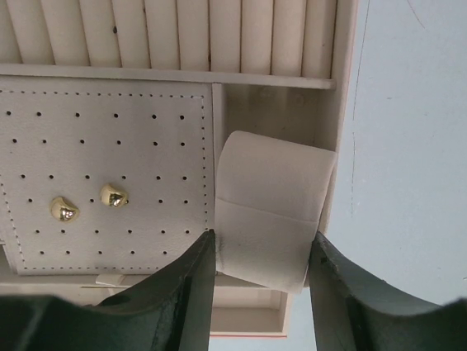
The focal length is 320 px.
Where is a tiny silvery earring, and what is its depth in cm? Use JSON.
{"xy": [112, 197], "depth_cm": 15.2}
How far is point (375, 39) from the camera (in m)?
0.198
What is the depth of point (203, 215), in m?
0.160
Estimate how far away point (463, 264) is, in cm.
27.3
